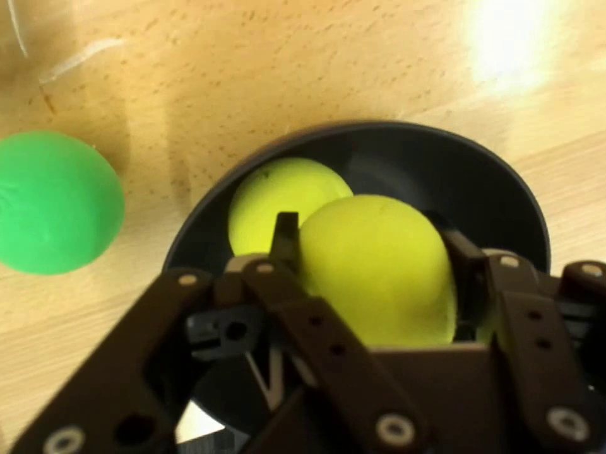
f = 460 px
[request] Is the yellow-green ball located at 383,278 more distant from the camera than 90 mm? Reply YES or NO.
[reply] YES
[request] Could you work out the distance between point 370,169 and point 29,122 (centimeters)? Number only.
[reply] 16.9
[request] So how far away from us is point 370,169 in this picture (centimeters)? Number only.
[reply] 24.5
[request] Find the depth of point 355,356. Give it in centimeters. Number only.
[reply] 8.2
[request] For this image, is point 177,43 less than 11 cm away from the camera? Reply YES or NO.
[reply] NO
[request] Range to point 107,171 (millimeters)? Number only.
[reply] 209
